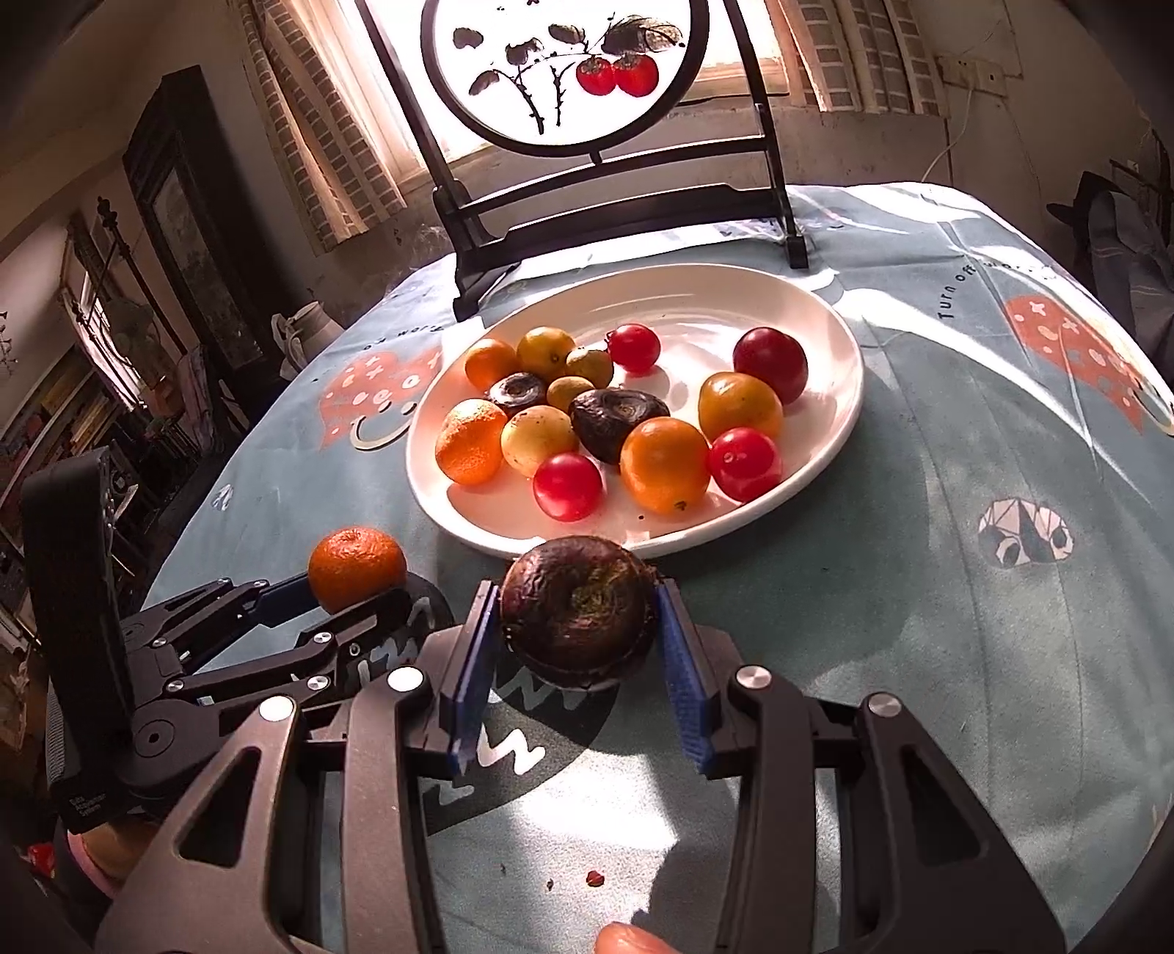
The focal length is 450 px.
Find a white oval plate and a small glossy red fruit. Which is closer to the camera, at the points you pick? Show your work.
White oval plate: at (698, 310), depth ≈ 29.5 cm
Small glossy red fruit: at (633, 346), depth ≈ 25.8 cm
Depths: 25.8 < 29.5
Answer: small glossy red fruit
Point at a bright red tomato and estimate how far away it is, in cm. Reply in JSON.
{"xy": [743, 459], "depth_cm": 15.7}
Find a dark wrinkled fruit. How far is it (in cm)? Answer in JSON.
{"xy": [577, 597], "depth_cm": 11.3}
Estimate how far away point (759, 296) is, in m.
0.268
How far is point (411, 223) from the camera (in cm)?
107.2
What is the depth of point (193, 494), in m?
1.383
